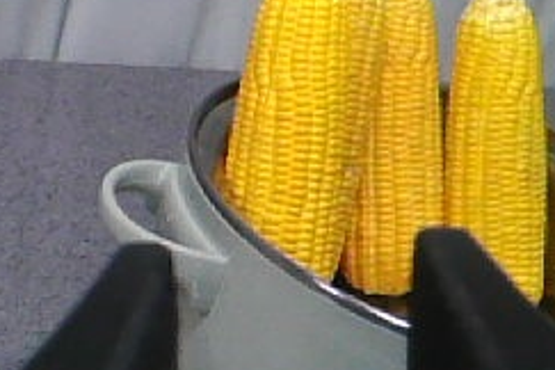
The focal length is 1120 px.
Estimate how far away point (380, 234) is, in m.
0.54
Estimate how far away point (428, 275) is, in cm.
10.5
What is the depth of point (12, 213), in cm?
62.6
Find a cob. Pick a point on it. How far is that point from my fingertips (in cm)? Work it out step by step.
Where the fingertips would meet: pixel (287, 320), depth: about 12.0 cm
Cob: pixel (494, 99), depth: about 53.6 cm
Forward = object depth - fingertip depth = 53.6 - 12.0 = 41.6 cm
Right of the fingertips: about 10.0 cm
Down from the fingertips: about -0.2 cm
Straight-line distance = sqrt(forward^2 + right^2 + down^2) = sqrt(41.6^2 + 10.0^2 + (-0.2)^2) = 42.8 cm
